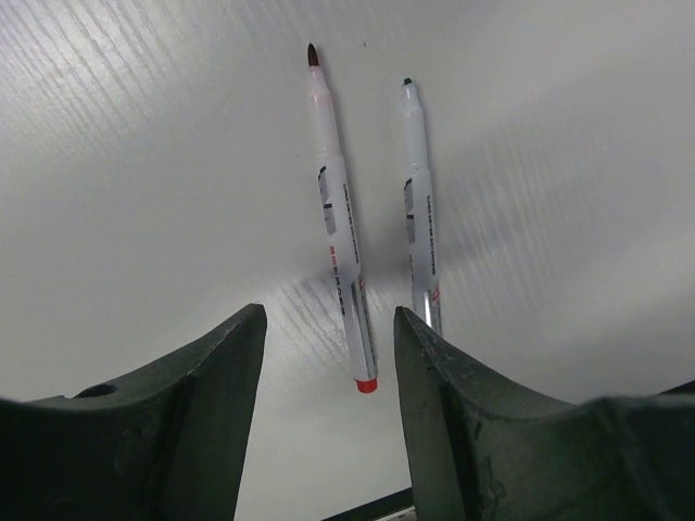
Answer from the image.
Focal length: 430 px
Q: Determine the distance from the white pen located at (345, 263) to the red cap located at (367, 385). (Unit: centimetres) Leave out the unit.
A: 5.6
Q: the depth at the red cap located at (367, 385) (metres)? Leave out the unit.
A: 0.181
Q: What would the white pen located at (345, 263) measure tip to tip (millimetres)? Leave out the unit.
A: 135
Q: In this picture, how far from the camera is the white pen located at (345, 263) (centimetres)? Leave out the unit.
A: 16.2
